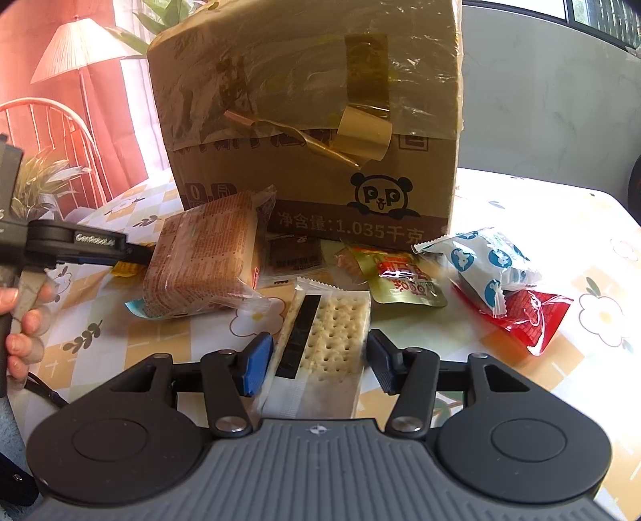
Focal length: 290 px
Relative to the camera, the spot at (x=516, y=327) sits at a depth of 0.143 m.
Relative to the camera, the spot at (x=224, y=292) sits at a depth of 0.166 m.
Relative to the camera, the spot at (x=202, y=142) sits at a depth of 0.250 m.
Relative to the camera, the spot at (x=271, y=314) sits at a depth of 0.198 m.
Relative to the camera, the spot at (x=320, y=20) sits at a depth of 0.149 m.
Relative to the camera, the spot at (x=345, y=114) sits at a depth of 0.149 m.
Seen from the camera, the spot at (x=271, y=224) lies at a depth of 0.278 m.
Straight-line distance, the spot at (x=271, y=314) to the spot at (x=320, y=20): 0.203 m.
